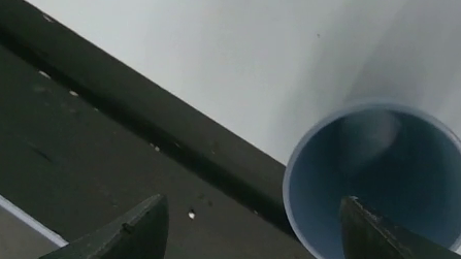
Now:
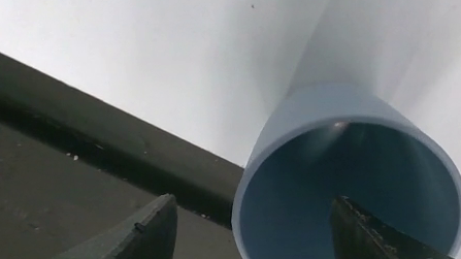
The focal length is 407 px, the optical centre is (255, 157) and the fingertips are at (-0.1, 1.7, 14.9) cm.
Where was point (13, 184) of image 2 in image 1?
[104, 165]
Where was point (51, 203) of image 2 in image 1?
[130, 186]
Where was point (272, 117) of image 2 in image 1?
[323, 122]
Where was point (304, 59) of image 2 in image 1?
[359, 77]
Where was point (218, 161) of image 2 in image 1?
[274, 165]
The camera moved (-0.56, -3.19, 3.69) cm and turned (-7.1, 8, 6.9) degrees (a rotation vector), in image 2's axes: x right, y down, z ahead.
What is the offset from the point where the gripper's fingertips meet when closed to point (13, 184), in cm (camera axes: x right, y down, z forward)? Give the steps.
In image 1: (104, 165)
Lens distortion: small
With the camera's turn undone = (104, 165) rotated by (7.1, -8, -6.9) degrees = (34, 136)
Shift in y = 136 − 184 = -48 px
Pixels from centre = 136 − 157 = -21 px
Depth = (focal length × move down − pixels from centre × move ahead) ÷ shift = (407 × (-3.19) − (-21) × 3.69) ÷ (-48) = (-1298.33 − (-77.49)) ÷ (-48) = -1220.84 ÷ (-48) = 25.4 cm
Right of the camera = (x − centre x) × depth ÷ focal length = (13 − 255) × 25.4 ÷ 407 = -15.1 cm
Down from the camera = (y − centre y) × depth ÷ focal length = (184 − 157) × 25.4 ÷ 407 = 1.7 cm
From the fingertips = (right, down, depth) − fingertips = (-15.1, 1.7, 25.4) − (-0.1, 1.7, 14.9) = (-15.0, 0.0, 10.5) cm
Between the fingers? no
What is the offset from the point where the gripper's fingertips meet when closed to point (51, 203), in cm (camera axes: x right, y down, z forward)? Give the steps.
In image 1: (130, 186)
Lens distortion: small
With the camera's turn undone = (130, 186) rotated by (7.1, -8, -6.9) degrees = (67, 155)
Shift in y = 155 − 203 = -48 px
Pixels from centre = 155 − 157 = -2 px
Depth = (focal length × move down − pixels from centre × move ahead) ÷ shift = (407 × (-3.19) − (-2) × 3.69) ÷ (-48) = (-1298.33 − (-7.38)) ÷ (-48) = -1290.95 ÷ (-48) = 26.9 cm
Right of the camera = (x − centre x) × depth ÷ focal length = (51 − 255) × 26.9 ÷ 407 = -13.5 cm
Down from the camera = (y − centre y) × depth ÷ focal length = (203 − 157) × 26.9 ÷ 407 = 3.0 cm
From the fingertips = (right, down, depth) − fingertips = (-13.5, 3.0, 26.9) − (-0.1, 1.7, 14.9) = (-13.4, 1.3, 12.0) cm
Between the fingers? no
